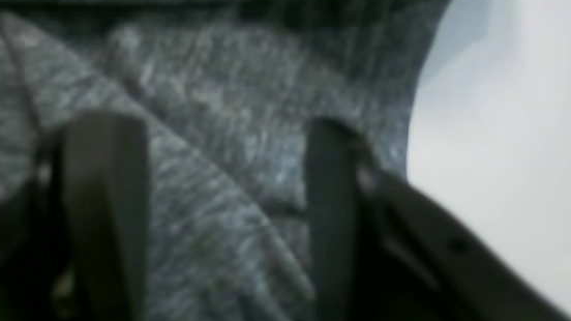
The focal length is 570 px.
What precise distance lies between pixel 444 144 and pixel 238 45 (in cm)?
7.2

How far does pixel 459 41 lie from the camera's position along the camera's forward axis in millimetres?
192

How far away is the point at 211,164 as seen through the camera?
155 millimetres

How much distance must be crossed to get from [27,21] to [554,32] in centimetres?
16.7

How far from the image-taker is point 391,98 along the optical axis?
18.2cm

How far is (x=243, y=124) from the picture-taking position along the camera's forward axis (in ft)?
0.539

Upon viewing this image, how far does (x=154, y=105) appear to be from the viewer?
6.21 inches

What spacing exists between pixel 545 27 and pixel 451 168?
59mm

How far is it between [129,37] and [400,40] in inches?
3.30

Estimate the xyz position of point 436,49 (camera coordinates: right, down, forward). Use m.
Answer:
(0.047, -0.035, 0.189)

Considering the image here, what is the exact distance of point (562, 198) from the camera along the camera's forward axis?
19.4cm

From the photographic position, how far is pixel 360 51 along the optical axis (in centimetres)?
18.2

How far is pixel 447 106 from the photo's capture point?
7.39 inches

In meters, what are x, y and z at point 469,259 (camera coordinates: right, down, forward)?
(0.024, 0.013, 0.077)

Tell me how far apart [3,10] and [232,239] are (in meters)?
0.086

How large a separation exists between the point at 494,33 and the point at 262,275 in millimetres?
113

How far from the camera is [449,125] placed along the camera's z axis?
0.614 ft

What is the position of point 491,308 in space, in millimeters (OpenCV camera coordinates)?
(24, 17, 67)
